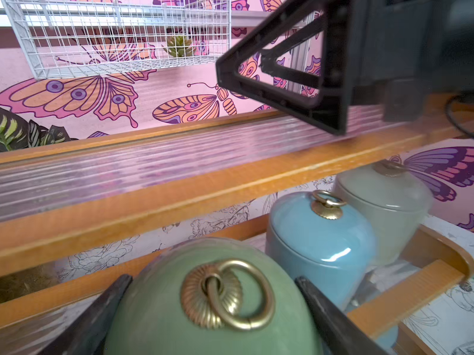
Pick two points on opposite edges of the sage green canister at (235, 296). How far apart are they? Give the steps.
True size ≈ 6.8 cm
Edges: (123, 296), (302, 296)
Size in pixels = 302 - 123 = 179 px
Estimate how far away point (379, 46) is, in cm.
7.6
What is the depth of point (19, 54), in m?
0.318
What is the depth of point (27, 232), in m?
0.070
